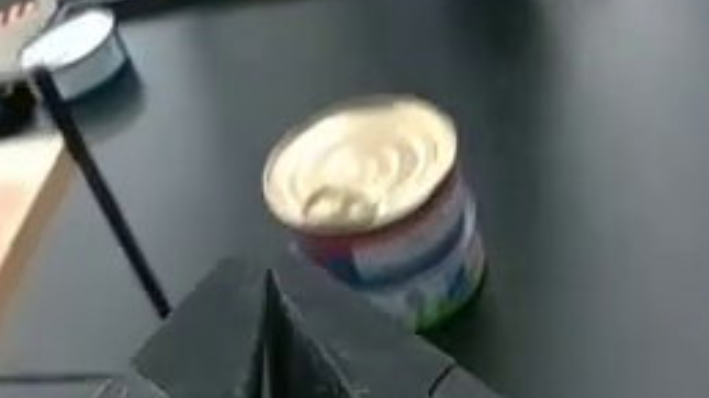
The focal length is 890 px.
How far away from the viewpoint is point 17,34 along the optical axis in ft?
9.227

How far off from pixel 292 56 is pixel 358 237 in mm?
279

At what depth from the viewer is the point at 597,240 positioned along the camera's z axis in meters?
0.437

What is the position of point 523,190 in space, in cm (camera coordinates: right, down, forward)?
(8.2, -0.5, 47.3)

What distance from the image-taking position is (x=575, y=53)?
548 millimetres

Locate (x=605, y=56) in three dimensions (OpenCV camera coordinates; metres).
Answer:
(0.140, -0.083, 0.539)

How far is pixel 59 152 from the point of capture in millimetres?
329

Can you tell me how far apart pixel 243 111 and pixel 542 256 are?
0.236 metres

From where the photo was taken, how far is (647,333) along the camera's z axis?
1.293ft

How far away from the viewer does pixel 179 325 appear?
0.083 m

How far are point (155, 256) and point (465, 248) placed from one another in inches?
7.24

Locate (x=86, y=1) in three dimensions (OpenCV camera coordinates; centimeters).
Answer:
(-23.8, -17.7, 76.0)

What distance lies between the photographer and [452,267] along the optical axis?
15.88 inches

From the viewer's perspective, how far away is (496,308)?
0.420m

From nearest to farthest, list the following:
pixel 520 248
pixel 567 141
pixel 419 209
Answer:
1. pixel 419 209
2. pixel 520 248
3. pixel 567 141

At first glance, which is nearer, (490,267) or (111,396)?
(111,396)

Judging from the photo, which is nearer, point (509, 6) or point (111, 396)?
point (111, 396)

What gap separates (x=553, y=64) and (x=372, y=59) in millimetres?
117

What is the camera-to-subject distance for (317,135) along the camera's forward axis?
42.4 centimetres

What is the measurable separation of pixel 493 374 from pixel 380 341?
32.2cm

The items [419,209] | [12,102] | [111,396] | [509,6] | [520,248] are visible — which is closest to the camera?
[111,396]

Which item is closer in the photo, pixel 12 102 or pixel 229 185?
pixel 229 185

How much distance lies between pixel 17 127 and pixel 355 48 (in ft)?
0.867
